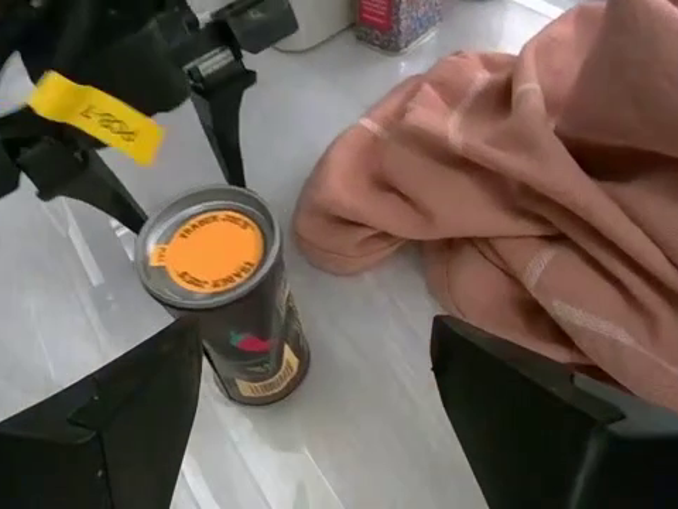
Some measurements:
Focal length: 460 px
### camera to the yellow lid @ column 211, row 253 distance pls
Approximately 14.8 cm.

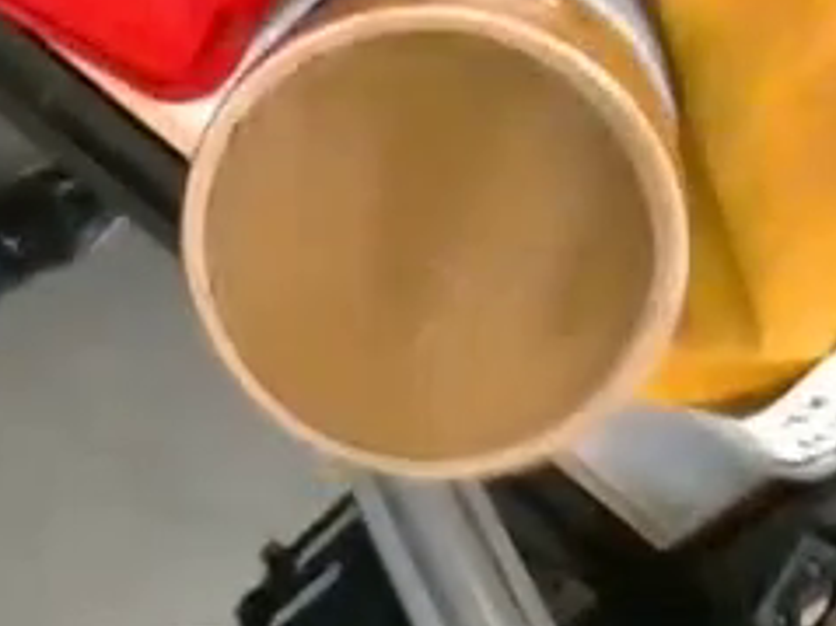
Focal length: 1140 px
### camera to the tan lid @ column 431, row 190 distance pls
Approximately 13.4 cm.

